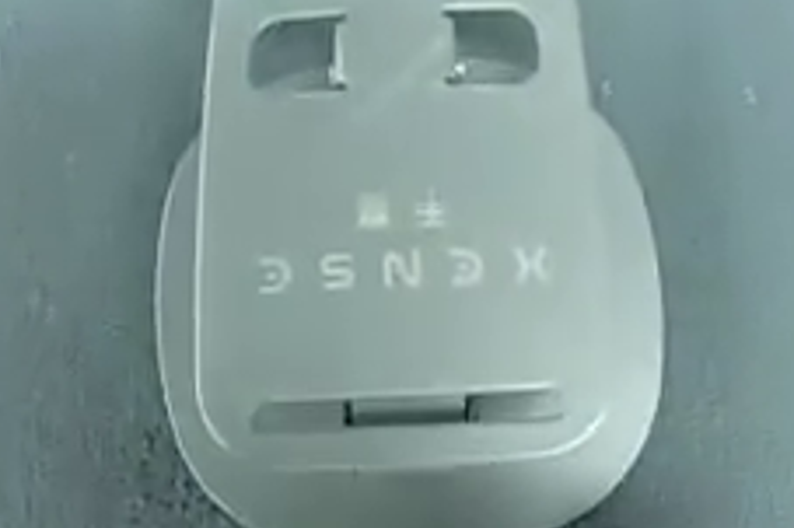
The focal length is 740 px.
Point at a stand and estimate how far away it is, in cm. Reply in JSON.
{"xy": [403, 302], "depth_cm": 10.2}
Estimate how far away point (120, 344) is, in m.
0.121
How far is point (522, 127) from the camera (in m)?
0.106
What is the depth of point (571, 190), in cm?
10.5
